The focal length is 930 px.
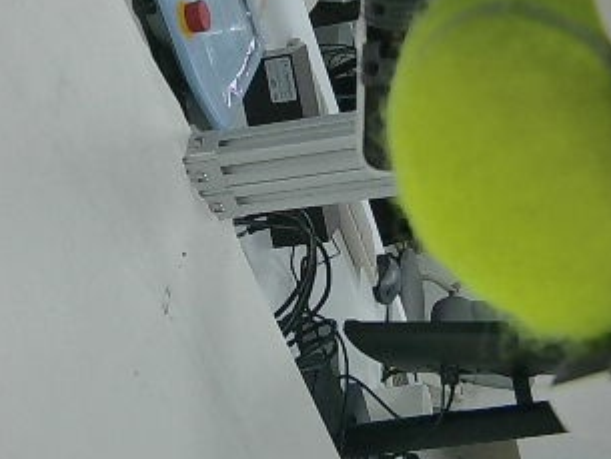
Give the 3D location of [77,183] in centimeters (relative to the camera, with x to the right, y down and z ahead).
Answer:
(-12.8, -2.6, 51.8)

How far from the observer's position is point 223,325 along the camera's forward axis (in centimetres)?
70.8

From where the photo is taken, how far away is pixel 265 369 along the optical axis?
78.7cm

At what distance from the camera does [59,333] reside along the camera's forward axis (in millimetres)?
487

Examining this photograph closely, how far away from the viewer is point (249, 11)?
101.8cm

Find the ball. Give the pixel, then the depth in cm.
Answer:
(531,175), 11.0 cm

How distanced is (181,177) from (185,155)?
17mm

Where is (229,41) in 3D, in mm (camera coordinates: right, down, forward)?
(-78, -193, 936)

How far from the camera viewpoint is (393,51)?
17.1cm

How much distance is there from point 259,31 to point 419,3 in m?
0.898

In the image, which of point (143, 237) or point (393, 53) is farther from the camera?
point (143, 237)

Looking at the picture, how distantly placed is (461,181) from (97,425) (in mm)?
437

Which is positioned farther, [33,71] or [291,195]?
[291,195]

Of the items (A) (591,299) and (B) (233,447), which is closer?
(A) (591,299)

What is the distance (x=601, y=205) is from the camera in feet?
0.357

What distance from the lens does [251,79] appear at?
0.989m

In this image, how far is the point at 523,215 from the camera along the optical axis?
113 mm

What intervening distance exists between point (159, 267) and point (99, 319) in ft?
0.287
